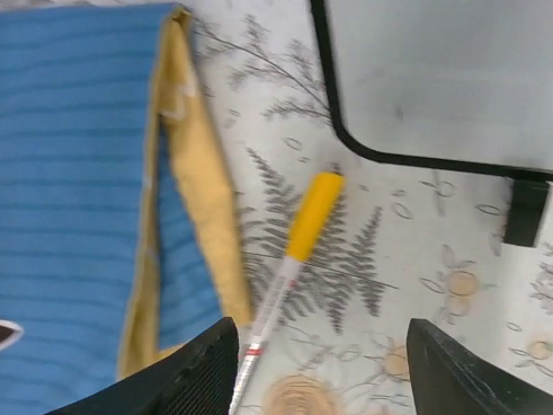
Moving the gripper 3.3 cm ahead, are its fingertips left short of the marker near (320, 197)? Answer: yes
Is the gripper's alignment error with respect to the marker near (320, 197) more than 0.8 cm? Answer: yes
